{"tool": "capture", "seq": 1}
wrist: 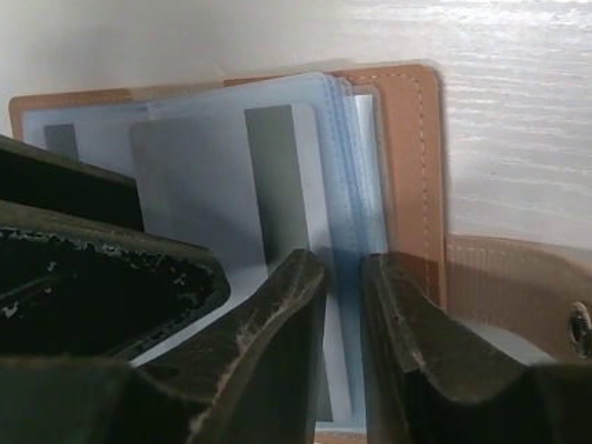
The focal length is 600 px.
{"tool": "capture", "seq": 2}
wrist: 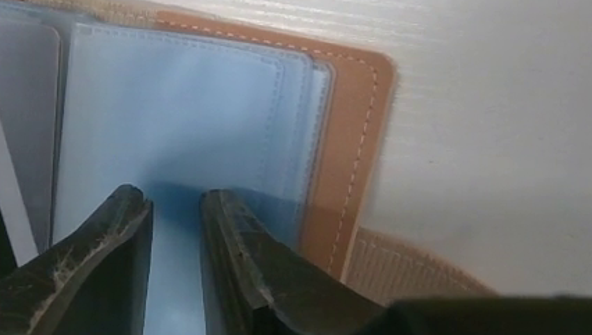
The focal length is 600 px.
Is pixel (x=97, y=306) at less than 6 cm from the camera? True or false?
False
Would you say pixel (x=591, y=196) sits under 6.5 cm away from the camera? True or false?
False
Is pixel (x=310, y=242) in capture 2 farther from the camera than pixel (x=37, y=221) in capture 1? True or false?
True
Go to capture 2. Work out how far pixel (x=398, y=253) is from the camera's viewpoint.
14.8 cm
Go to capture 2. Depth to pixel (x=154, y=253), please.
16.1 cm
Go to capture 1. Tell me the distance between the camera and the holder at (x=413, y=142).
14.1 cm
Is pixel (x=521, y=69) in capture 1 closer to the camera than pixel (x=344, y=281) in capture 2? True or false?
True
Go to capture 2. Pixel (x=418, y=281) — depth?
14.8 cm
